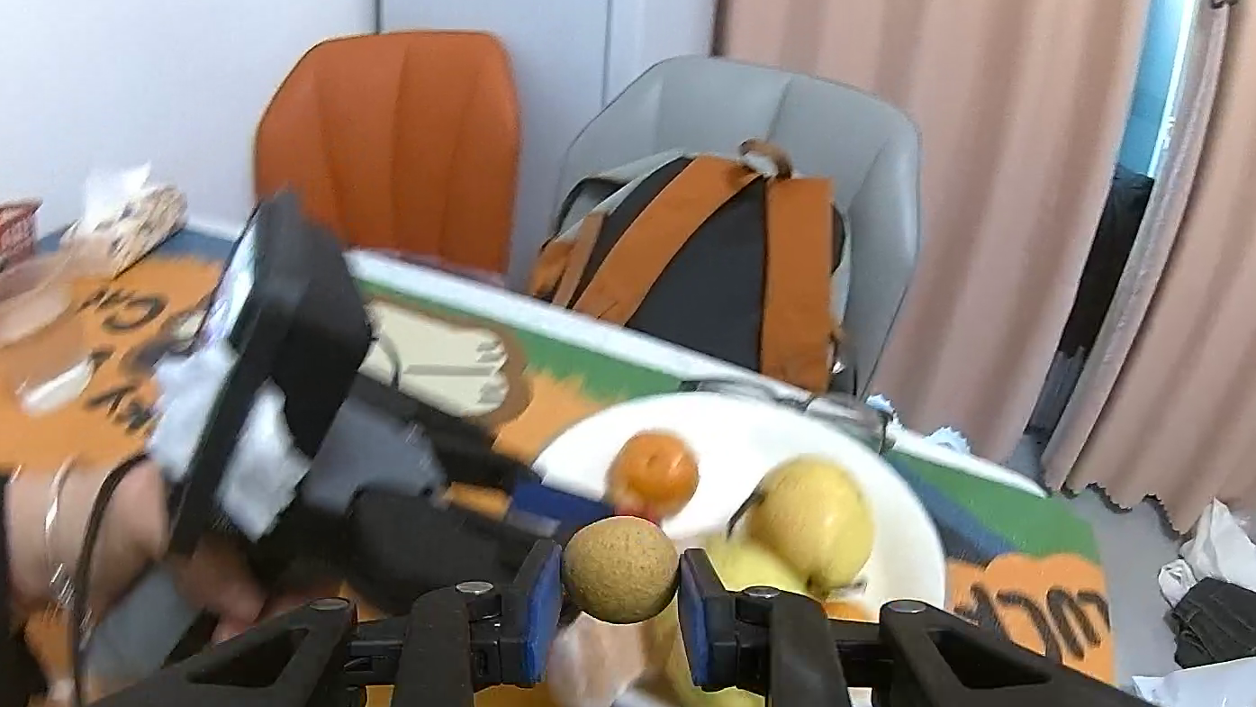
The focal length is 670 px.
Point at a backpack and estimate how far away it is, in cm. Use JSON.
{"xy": [707, 253], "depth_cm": 69.8}
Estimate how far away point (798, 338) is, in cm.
65.2
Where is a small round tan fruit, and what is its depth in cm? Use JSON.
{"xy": [622, 562], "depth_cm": 13.9}
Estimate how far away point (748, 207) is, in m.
0.712
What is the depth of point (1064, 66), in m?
1.006
